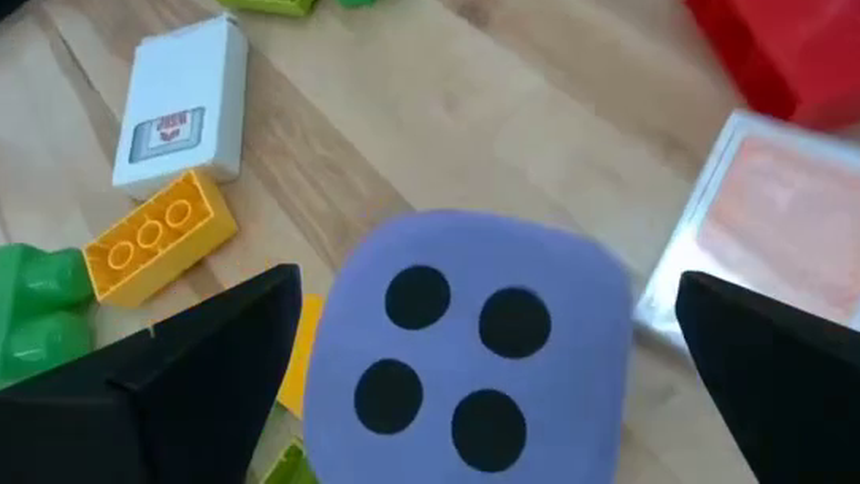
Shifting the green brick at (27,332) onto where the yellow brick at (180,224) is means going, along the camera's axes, 63 millimeters right, 47 millimeters up and 9 millimeters forward.
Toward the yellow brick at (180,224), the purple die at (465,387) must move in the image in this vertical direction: up.
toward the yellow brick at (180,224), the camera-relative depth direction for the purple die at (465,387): farther
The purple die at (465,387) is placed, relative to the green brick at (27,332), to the right in this shot.
